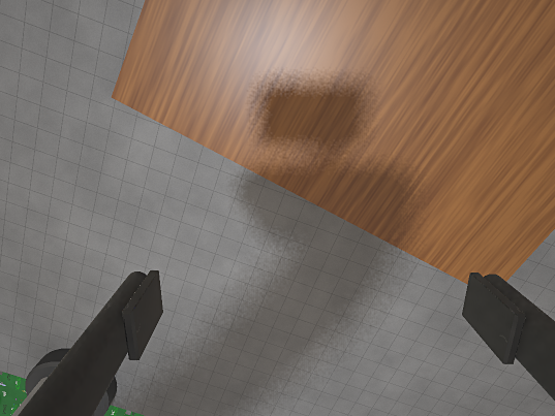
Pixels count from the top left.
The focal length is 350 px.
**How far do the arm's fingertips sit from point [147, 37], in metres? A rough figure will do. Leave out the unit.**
0.25

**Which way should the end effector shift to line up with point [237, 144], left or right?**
left

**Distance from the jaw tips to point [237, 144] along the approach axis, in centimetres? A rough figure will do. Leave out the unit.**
21

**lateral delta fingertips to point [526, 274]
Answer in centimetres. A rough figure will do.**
right by 22

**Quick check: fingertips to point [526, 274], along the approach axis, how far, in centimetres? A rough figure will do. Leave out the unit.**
20

